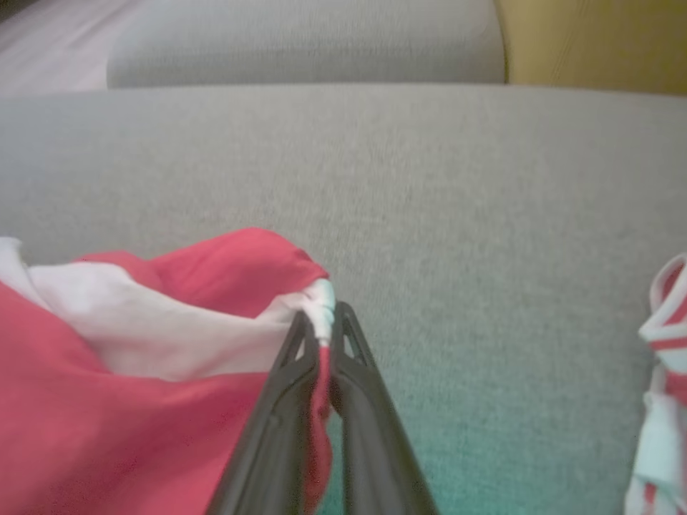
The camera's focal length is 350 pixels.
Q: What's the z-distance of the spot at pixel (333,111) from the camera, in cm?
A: 26.2 centimeters
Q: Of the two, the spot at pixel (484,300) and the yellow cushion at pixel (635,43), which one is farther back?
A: the yellow cushion at pixel (635,43)
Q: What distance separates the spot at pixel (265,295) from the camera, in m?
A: 0.103 meters
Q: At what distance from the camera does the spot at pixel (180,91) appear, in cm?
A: 30.6 centimeters
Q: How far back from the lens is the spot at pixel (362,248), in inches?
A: 6.7 inches
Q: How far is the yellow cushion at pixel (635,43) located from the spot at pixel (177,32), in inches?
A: 20.3 inches
